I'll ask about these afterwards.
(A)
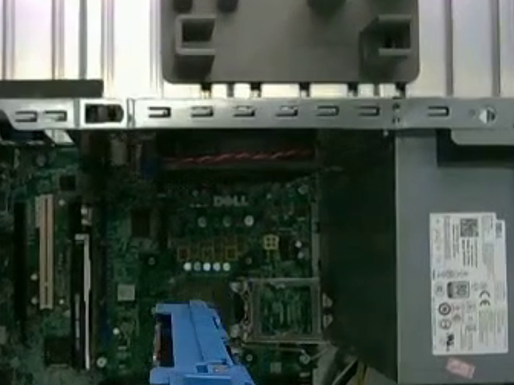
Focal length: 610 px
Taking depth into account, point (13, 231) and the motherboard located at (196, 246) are 140 millimetres apart.
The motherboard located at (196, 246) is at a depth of 465 millimetres.
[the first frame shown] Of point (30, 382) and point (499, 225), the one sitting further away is point (30, 382).
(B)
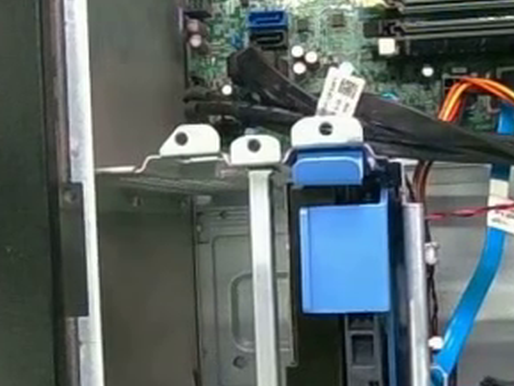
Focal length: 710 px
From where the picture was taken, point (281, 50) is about 316 millimetres away.
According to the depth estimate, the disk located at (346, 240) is 170 millimetres from the camera.
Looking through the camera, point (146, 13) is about 278 millimetres away.
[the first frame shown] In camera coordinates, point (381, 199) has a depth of 369 millimetres.
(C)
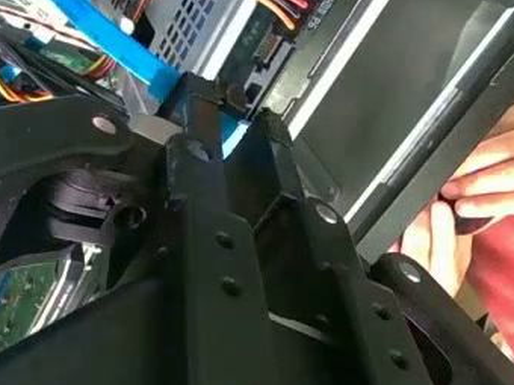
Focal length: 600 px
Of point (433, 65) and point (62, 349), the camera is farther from point (433, 65).
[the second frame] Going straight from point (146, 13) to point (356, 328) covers 160 millimetres.
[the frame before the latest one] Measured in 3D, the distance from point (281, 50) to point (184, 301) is 118 millimetres.
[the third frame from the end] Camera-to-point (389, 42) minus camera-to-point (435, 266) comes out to 157 millimetres.
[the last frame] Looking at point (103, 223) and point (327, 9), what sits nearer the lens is point (103, 223).
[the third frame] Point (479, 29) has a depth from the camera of 217 millimetres.
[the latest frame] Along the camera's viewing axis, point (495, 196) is 480 millimetres out.
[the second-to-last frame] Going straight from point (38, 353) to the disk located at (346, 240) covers 76 millimetres.
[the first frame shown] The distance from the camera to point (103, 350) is 447 millimetres.
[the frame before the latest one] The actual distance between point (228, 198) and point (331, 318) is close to 164 millimetres.
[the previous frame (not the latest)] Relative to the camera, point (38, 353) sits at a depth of 168 millimetres.
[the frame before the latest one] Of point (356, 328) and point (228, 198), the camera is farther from point (228, 198).
